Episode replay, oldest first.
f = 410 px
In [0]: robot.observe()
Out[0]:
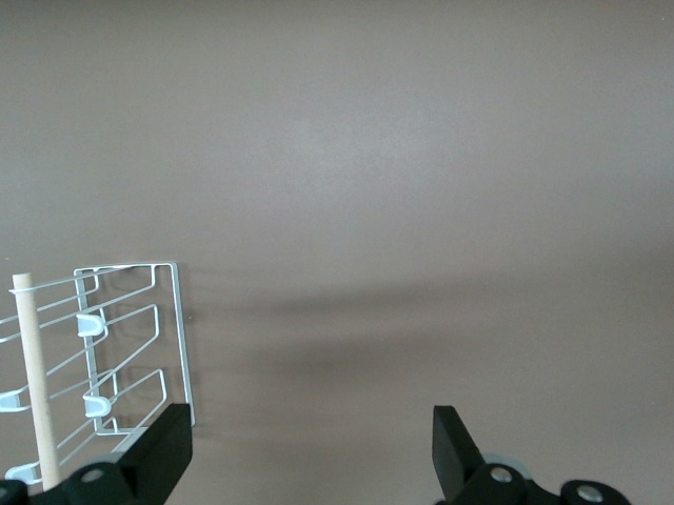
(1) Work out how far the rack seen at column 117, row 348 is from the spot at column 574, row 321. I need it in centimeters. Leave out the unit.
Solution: 60.3
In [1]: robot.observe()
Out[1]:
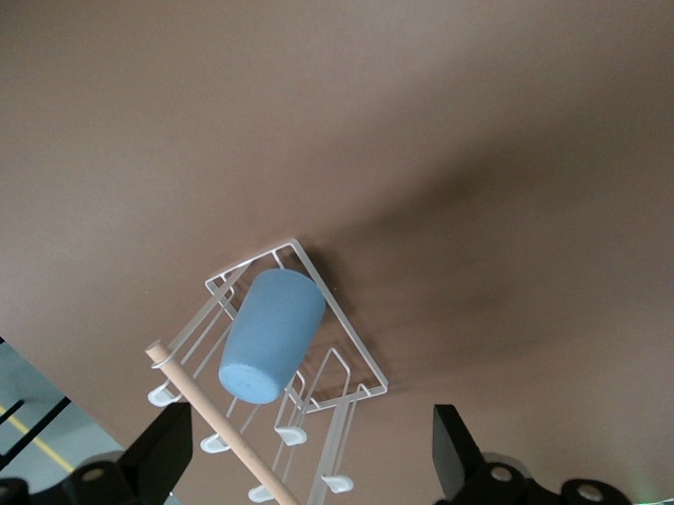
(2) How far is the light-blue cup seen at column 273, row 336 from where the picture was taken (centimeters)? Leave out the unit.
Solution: 34.2
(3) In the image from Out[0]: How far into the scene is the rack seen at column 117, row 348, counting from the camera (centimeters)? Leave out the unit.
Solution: 54.5
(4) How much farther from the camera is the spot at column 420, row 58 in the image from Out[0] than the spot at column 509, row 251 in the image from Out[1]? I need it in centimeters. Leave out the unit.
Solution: 9.2
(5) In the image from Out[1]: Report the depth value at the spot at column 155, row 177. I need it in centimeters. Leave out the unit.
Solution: 44.1
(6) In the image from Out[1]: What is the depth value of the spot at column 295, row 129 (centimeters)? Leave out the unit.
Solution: 38.4
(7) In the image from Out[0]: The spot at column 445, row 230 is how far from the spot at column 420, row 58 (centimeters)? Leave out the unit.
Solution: 21.1
